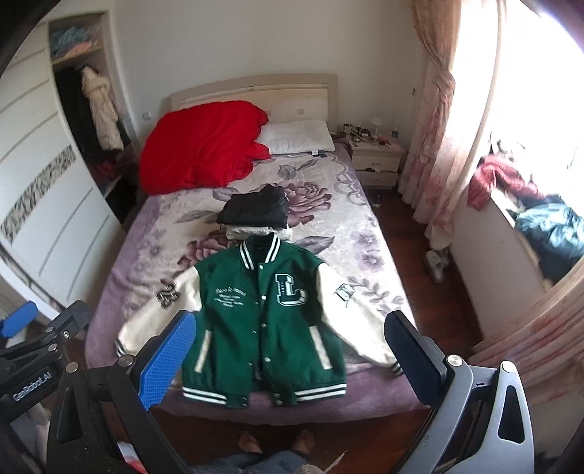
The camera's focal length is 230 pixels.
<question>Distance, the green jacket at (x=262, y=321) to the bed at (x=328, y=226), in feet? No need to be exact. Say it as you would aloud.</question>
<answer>Two feet.</answer>
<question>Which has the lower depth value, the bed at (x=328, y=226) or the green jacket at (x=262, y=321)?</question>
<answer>The green jacket.</answer>
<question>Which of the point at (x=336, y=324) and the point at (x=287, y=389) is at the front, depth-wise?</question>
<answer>The point at (x=287, y=389).</answer>
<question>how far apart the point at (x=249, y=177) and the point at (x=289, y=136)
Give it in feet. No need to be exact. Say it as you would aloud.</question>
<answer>Two feet.</answer>
